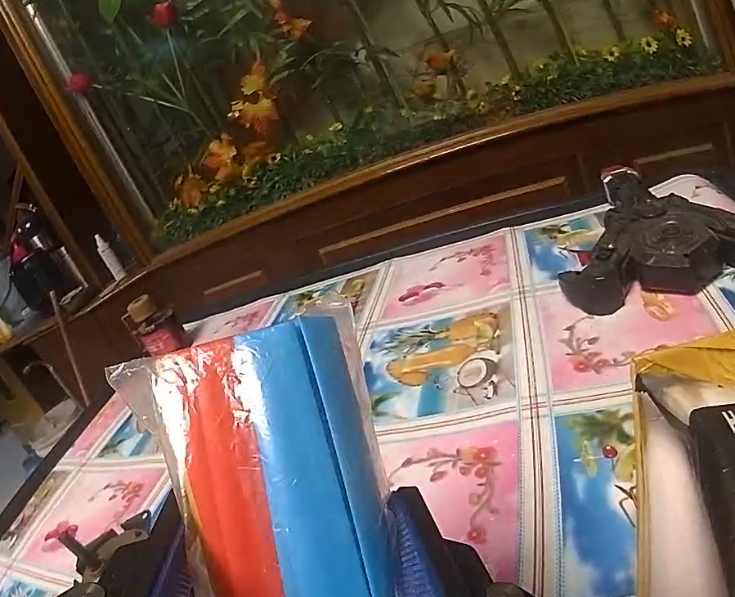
Prompt: Do you think the spot at (51, 172) or the spot at (506, 67) is closer to the camera? Reply in plain English.
Response: Of the spot at (506, 67) and the spot at (51, 172), the one nearer the lens is the spot at (506, 67).

Prompt: Do you think the spot at (157, 114) or the spot at (717, 391) is closer to the camera? Reply in plain English.
Response: Of the spot at (717, 391) and the spot at (157, 114), the one nearer the lens is the spot at (717, 391).

Prompt: What's the camera's distance to the spot at (387, 73) in feet? Reply in plain English.
Response: In camera coordinates, the spot at (387, 73) has a depth of 3.8 feet.

Prompt: Distance from camera to the spot at (336, 149): does it exceed 10 feet?
Response: No

Prompt: I need to know if the spot at (117, 102) is closer than 2 feet to the camera.
Response: No

